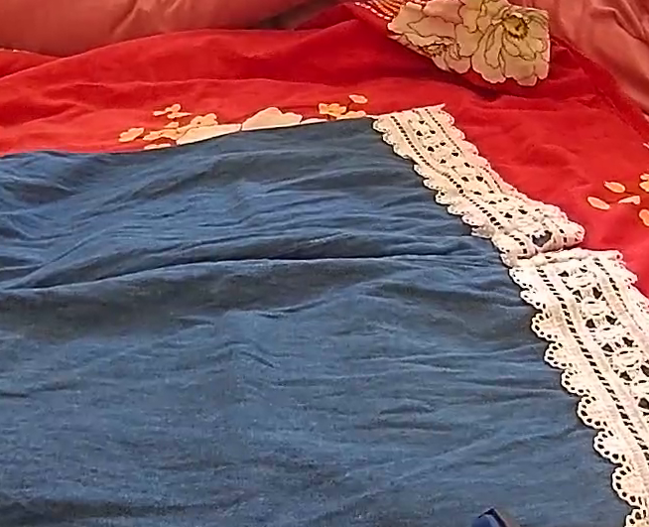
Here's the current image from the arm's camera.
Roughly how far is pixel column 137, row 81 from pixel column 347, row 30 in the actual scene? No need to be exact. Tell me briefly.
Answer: 223 millimetres
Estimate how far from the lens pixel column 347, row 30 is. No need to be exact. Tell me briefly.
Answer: 603 millimetres from the camera.
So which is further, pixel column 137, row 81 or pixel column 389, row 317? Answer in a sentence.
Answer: My answer is pixel column 137, row 81.
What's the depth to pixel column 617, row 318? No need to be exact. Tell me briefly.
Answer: Depth: 267 millimetres.
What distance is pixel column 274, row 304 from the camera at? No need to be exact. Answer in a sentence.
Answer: It's roughly 284 millimetres from the lens.
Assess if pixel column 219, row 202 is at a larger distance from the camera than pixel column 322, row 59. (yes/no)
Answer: no
